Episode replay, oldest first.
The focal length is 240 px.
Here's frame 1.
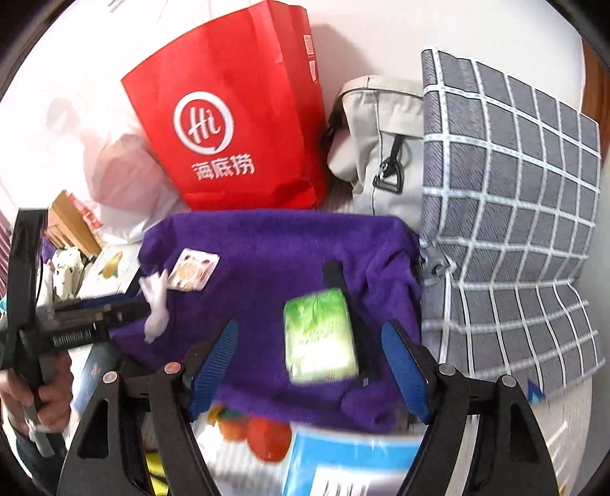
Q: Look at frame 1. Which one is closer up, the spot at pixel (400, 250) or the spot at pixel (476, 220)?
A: The spot at pixel (476, 220)
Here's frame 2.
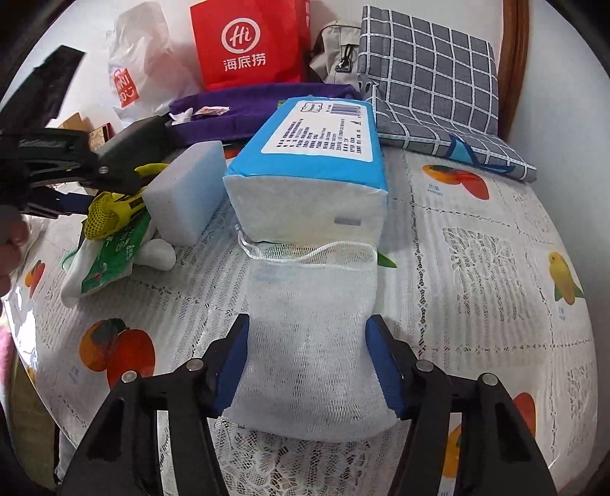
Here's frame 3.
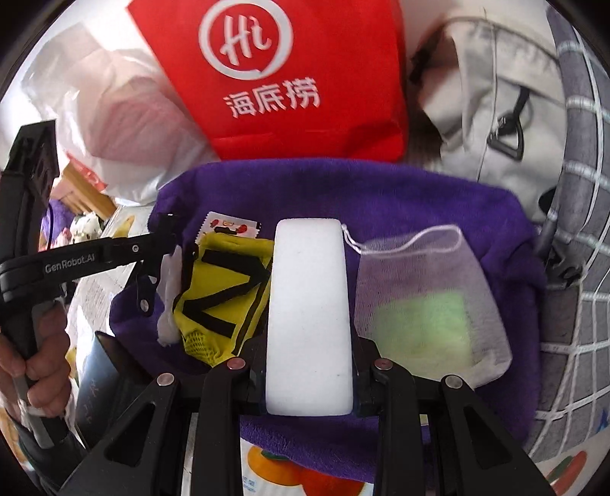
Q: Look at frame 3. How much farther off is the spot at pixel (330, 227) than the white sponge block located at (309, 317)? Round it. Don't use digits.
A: Two centimetres
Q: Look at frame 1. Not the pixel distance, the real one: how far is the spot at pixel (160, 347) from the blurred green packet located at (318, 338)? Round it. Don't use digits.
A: Eighteen centimetres
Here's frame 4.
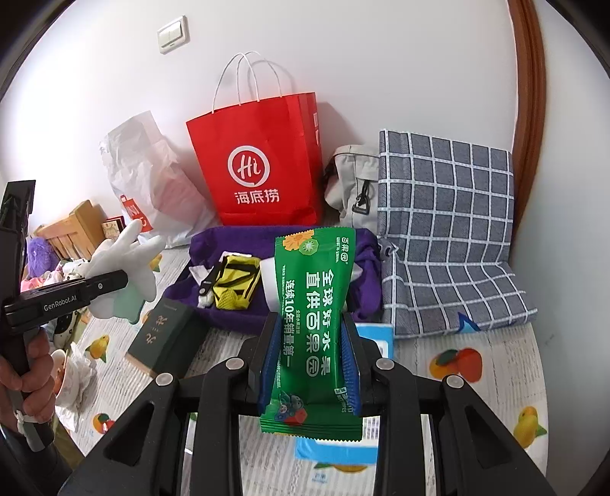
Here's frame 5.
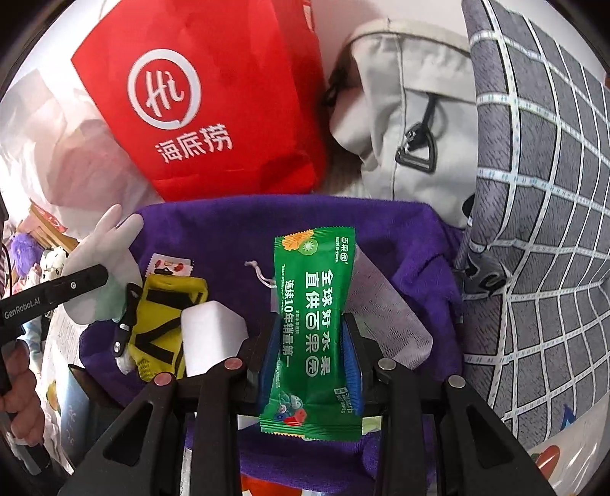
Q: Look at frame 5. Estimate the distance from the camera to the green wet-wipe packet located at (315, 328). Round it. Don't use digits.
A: Eleven centimetres
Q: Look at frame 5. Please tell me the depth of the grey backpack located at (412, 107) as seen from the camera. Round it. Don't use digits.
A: Fourteen centimetres
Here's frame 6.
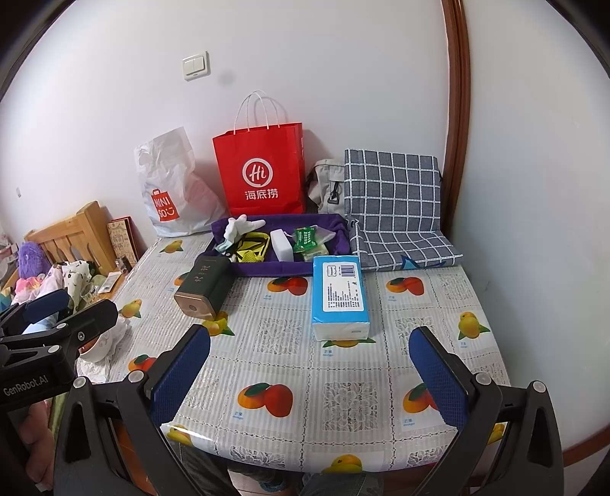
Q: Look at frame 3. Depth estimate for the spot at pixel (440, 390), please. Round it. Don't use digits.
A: Six centimetres
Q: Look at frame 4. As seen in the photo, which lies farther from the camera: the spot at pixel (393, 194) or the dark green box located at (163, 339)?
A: The spot at pixel (393, 194)
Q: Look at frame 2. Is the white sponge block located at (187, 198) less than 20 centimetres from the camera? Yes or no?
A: Yes
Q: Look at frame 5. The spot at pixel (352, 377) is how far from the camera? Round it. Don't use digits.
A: Eight centimetres
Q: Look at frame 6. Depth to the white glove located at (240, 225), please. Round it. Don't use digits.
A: Fifty-four centimetres
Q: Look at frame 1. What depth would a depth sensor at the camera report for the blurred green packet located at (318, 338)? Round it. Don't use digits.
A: Eighteen centimetres
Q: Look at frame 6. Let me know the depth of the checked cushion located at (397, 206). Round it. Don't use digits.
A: Fifty-six centimetres
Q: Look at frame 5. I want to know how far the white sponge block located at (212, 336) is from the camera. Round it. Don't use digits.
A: Twelve centimetres
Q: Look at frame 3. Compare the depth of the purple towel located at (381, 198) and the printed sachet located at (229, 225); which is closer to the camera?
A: The purple towel
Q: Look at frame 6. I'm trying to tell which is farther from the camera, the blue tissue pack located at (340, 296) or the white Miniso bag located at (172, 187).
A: The white Miniso bag
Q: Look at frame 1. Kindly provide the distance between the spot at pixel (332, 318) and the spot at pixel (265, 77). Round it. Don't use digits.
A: Twenty-three centimetres
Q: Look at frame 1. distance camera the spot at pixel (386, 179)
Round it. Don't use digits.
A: Twenty-three centimetres
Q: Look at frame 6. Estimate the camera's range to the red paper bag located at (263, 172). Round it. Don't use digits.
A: Fifty-nine centimetres
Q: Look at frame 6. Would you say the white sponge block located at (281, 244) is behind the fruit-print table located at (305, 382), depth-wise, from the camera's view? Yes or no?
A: Yes
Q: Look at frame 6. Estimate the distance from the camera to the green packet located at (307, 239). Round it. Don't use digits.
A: Fifty-five centimetres
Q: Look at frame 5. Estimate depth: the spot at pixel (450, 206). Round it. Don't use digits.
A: Seventeen centimetres
